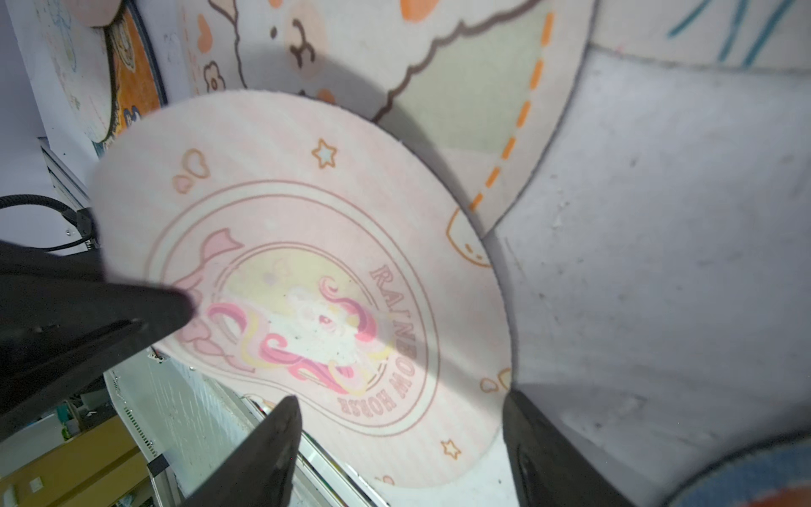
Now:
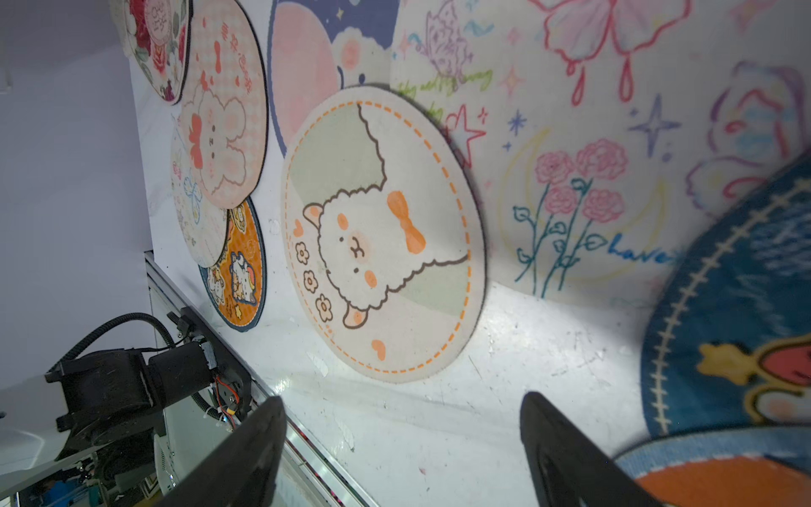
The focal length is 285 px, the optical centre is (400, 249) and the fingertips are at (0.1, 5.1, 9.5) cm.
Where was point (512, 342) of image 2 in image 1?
[613, 203]
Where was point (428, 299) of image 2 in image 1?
[436, 128]
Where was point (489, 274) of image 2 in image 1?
[597, 33]
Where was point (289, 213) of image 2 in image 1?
[188, 8]
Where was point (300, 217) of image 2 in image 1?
[204, 9]
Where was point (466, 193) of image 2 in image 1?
out of view
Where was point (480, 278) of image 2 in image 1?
[575, 42]
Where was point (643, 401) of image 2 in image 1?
out of view
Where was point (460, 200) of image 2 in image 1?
out of view
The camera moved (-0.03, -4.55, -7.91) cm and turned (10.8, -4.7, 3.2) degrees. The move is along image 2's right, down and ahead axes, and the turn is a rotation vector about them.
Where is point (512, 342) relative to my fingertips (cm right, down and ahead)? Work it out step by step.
Same point in image 1: (613, 203)
Lens distortion: small
With the camera's turn undone = (613, 203) rotated by (-10.8, 4.7, -3.2) degrees = (646, 243)
Disparity in x = 646 - 512 = 134 px
Pixels from centre = 646 - 400 = 246 px
Depth = (focal length * move right - pixels from centre * move ahead) / disparity = (285 * (-0.03) - 246 * (-7.91)) / 134 = (-8.55 - (-1945.86)) / 134 = 1937.31 / 134 = 14.5 cm
Right of the camera: about 5.7 cm
Down from the camera: about 4.4 cm
Offset = (right, down, depth) - fingertips = (5.7, 4.4, 14.5) - (0.1, 5.1, 9.5) = (5.6, -0.7, 5.0) cm
Between the fingers? no
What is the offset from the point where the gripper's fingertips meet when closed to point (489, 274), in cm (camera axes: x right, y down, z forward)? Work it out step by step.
Same point in image 1: (597, 33)
Lens distortion: small
With the camera's turn undone = (597, 33) rotated by (-10.8, 4.7, -3.2) degrees = (597, 89)
Disparity in y = 89 - 274 = -185 px
Pixels from centre = 89 - 249 = -160 px
Depth = (focal length * move down - pixels from centre * move ahead) / disparity = (285 * (-4.55) - (-160) * (-7.91)) / (-185) = (-1296.75 - 1265.6) / (-185) = -2562.35 / (-185) = 13.9 cm
Right of the camera = (x - centre x) * depth / focal length = (489 - 400) * 13.9 / 285 = 4.3 cm
Down from the camera = (y - centre y) * depth / focal length = (274 - 249) * 13.9 / 285 = 1.2 cm
Offset = (right, down, depth) - fingertips = (4.3, 1.2, 13.9) - (0.1, 5.1, 9.5) = (4.2, -3.9, 4.4) cm
Between the fingers? no
